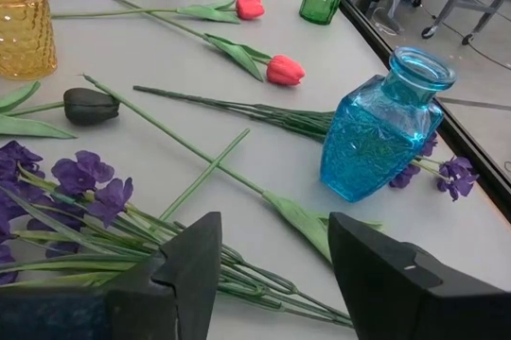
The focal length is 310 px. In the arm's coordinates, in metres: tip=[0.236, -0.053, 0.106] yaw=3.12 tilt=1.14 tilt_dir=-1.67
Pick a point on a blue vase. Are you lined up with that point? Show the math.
Blue vase: pixel (389, 116)
Spot straight below the gripper: (233, 323)
Error right in the picture ≈ 0.092 m
Error up in the picture ≈ 0.113 m
Picture right, in the arm's axes = (cos(yaw), sin(yaw)) = (cos(3.12), sin(3.12)) = (-1.000, 0.022)
Picture up, in the arm's axes = (-sin(yaw), cos(yaw)) = (-0.022, -1.000)
Move = error right · picture right + error up · picture up = 0.092 · (-1.000, 0.022) + 0.113 · (-0.022, -1.000) = (-0.094, -0.111) m
Target = tip + move = (0.236, -0.053) + (-0.094, -0.111) = (0.142, -0.164) m
Distance to move = √((-0.094)² + (-0.111)²) = 0.145 m
Lined up (within 0.02 m)? 0.145 ≥ 0.02, so no
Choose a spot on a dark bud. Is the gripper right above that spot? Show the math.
Dark bud: pixel (90, 107)
Spot straight below the gripper: (233, 323)
Error right in the picture ≈ -0.133 m
Error up in the picture ≈ 0.156 m
Picture right, in the arm's axes = (cos(yaw), sin(yaw)) = (cos(3.12), sin(3.12)) = (-1.000, 0.022)
Picture up, in the arm's axes = (-sin(yaw), cos(yaw)) = (-0.022, -1.000)
Move = error right · picture right + error up · picture up = -0.133 · (-1.000, 0.022) + 0.156 · (-0.022, -1.000) = (0.130, -0.159) m
Target = tip + move = (0.236, -0.053) + (0.130, -0.159) = (0.366, -0.212) m
Distance to move = √(0.130² + (-0.159)²) = 0.205 m
Lined up (within 0.02 m)? 0.205 ≥ 0.02, so no
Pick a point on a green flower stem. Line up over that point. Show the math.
Green flower stem: pixel (147, 117)
Spot straight below the gripper: (233, 323)
Error right in the picture ≈ -0.090 m
Error up in the picture ≈ 0.168 m
Picture right, in the arm's axes = (cos(yaw), sin(yaw)) = (cos(3.12), sin(3.12)) = (-1.000, 0.022)
Picture up, in the arm's axes = (-sin(yaw), cos(yaw)) = (-0.022, -1.000)
Move = error right · picture right + error up · picture up = -0.090 · (-1.000, 0.022) + 0.168 · (-0.022, -1.000) = (0.086, -0.170) m
Target = tip + move = (0.236, -0.053) + (0.086, -0.170) = (0.322, -0.223) m
Distance to move = √(0.086² + (-0.170)²) = 0.191 m
Lined up already (within 0.02 m)? 0.191 ≥ 0.02, so no
